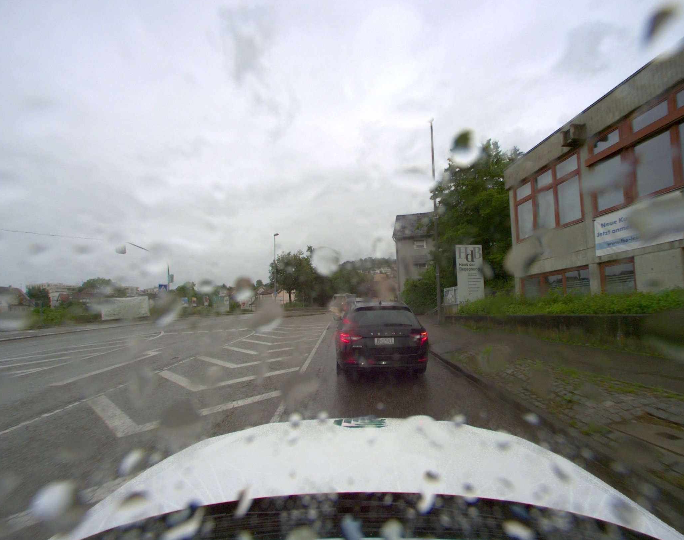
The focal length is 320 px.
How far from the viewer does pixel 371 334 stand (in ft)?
17.4

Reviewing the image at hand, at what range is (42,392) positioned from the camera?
5.73 meters

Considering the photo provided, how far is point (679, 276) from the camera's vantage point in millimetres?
7703

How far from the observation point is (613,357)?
5758mm

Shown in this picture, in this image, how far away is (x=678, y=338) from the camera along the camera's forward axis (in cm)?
555

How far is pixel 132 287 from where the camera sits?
29.7 metres

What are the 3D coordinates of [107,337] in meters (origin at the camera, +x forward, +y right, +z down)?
(14.18, -10.05, 2.91)

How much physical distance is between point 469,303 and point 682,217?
7.30 metres

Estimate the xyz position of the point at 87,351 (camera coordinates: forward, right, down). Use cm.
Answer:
(1053, -813, 260)

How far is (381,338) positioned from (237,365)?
403 centimetres

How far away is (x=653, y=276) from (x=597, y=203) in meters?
2.90

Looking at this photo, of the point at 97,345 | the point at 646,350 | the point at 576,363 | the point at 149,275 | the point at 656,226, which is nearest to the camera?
the point at 576,363

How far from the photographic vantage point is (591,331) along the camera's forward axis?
736cm

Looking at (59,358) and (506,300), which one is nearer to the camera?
(59,358)

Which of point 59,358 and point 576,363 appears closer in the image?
point 576,363

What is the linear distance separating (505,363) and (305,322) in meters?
16.3

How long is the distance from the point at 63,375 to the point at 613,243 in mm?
14642

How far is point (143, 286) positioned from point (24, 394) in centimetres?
2773

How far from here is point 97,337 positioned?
1388 centimetres

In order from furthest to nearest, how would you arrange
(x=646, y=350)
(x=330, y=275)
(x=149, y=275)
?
(x=330, y=275), (x=149, y=275), (x=646, y=350)

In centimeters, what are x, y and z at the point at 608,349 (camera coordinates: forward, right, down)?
(664, 577, 171)

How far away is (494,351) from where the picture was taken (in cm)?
651

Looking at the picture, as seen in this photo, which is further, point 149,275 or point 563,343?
point 149,275
